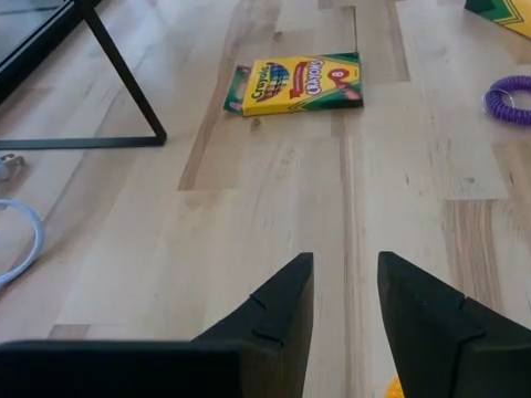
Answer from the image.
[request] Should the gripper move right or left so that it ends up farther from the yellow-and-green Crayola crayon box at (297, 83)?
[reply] Right.
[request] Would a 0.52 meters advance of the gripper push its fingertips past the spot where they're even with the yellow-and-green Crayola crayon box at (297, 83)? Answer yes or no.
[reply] Yes.
